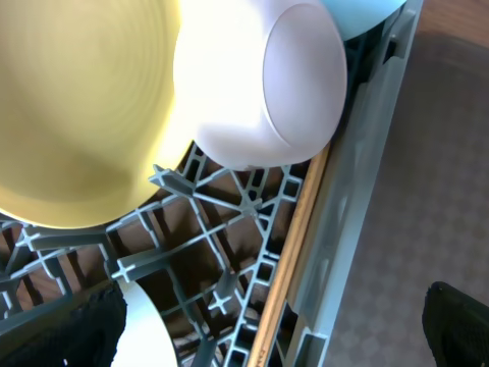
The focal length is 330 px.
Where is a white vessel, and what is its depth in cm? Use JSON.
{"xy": [259, 82], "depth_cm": 16.3}
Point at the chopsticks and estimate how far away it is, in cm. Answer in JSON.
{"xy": [293, 245], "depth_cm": 24.6}
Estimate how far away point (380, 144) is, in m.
0.181
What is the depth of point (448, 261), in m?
0.271
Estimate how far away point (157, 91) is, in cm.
22.0
